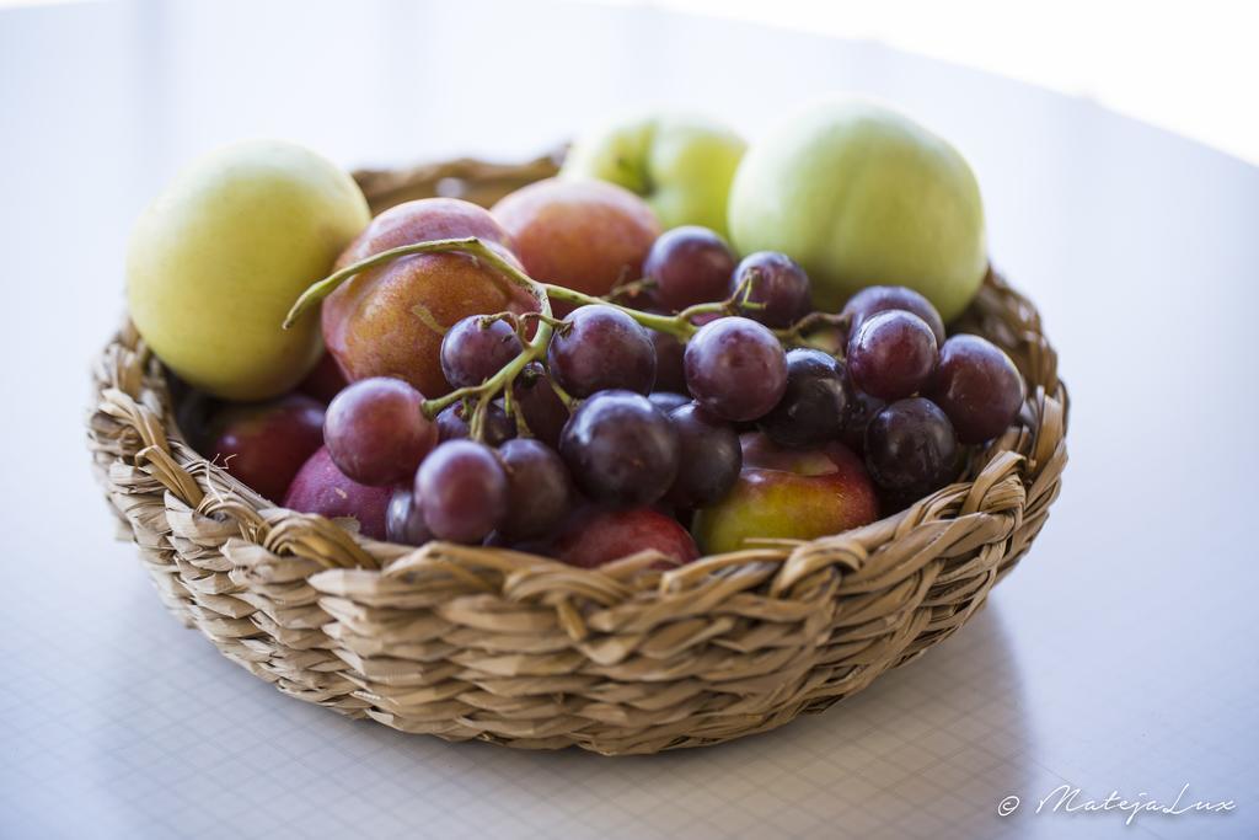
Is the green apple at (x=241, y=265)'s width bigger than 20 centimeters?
no
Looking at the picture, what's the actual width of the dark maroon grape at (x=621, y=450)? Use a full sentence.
The physical width of the dark maroon grape at (x=621, y=450) comes out to 2.6 centimeters.
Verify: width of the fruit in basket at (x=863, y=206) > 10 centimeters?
no
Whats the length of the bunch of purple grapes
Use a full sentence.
The longest side of the bunch of purple grapes is approximately 17.1 centimeters.
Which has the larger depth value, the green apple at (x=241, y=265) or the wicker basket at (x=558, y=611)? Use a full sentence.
Of the green apple at (x=241, y=265) and the wicker basket at (x=558, y=611), the one with the larger depth is the green apple.
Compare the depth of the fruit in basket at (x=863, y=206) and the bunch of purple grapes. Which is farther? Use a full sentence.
Between the fruit in basket at (x=863, y=206) and the bunch of purple grapes, the object deeper in the scene is the fruit in basket.
